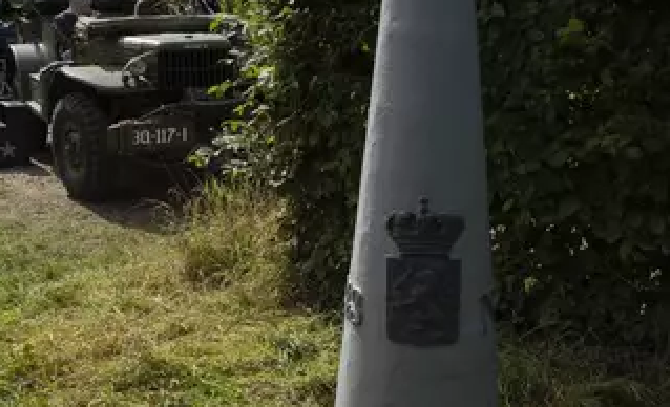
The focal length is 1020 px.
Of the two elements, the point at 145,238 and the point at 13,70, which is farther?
the point at 13,70

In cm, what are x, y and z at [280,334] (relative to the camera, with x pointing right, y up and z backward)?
(-24, -57, -442)

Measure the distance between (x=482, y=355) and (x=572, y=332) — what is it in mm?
1406

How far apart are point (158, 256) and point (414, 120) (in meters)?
3.38

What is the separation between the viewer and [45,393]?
3.90 metres

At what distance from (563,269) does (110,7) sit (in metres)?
7.32

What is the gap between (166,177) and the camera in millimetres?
8435

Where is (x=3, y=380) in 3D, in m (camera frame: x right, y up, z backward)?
(-1.35, -0.72, -4.10)

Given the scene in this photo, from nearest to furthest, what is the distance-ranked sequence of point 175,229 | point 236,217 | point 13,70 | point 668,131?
point 668,131 → point 236,217 → point 175,229 → point 13,70

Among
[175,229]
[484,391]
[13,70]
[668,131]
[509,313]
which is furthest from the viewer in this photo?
[13,70]

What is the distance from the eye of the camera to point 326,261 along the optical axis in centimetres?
476

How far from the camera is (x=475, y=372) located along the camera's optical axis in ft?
8.62

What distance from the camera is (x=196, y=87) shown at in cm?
794

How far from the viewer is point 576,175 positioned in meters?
3.84

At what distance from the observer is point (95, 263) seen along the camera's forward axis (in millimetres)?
5867

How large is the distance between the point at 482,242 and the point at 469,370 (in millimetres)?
325

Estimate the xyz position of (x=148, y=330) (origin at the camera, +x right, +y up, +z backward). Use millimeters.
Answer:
(-826, -561, -4484)

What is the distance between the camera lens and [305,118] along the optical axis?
4731 millimetres

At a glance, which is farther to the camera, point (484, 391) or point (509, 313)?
point (509, 313)

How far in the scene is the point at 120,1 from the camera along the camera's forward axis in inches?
404

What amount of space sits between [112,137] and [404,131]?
5122 mm

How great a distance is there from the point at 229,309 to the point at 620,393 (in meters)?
1.98

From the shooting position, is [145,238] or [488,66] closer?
[488,66]
